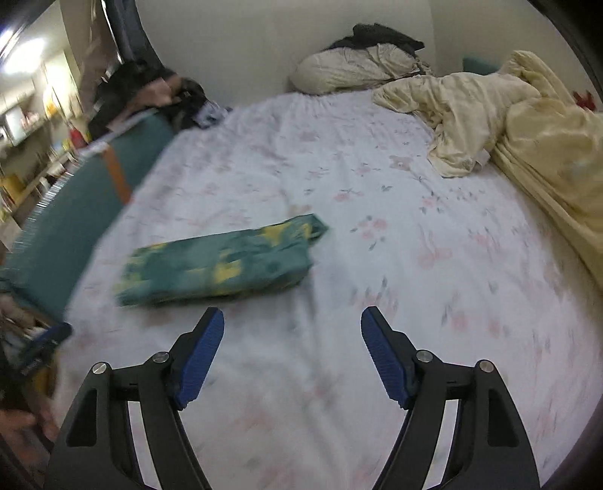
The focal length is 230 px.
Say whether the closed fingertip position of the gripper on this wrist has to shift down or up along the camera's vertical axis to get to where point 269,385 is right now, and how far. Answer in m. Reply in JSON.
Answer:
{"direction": "down", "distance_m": 0.104}

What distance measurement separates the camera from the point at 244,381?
220 millimetres

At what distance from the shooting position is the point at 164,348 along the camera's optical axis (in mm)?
254

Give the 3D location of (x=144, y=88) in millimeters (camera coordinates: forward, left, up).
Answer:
(569, 548, 603)

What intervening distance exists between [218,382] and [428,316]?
0.244 metres

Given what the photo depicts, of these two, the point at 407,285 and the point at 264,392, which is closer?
the point at 264,392

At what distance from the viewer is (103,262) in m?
0.372

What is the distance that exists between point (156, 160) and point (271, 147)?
0.469 m

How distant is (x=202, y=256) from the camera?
0.272m

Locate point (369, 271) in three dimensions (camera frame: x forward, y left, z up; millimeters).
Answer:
(263, -90, -25)

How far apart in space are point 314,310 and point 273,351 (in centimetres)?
6.5

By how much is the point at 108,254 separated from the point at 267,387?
43.7 cm

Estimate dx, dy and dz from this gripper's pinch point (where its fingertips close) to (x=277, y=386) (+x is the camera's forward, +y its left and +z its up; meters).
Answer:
(0.081, 0.017, -0.103)

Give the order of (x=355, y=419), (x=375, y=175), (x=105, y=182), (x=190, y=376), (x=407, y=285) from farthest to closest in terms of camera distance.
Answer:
(x=105, y=182)
(x=375, y=175)
(x=407, y=285)
(x=355, y=419)
(x=190, y=376)

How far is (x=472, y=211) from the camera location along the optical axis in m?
0.276

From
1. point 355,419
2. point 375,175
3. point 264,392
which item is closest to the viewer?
point 355,419

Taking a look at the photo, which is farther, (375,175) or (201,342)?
(375,175)

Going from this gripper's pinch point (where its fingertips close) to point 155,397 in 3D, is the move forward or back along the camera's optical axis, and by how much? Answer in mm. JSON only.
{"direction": "back", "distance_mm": 78}

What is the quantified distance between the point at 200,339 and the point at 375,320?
76 mm

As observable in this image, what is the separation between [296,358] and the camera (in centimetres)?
22.5

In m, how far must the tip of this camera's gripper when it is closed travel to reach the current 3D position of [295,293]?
0.145

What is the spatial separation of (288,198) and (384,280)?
22.0cm

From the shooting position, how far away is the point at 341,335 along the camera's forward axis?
0.226m

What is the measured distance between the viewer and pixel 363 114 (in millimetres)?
616

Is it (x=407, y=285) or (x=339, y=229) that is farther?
(x=339, y=229)

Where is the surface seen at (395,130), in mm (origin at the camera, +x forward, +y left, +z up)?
(511, -271, 317)

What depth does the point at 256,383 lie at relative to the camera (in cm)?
21.7
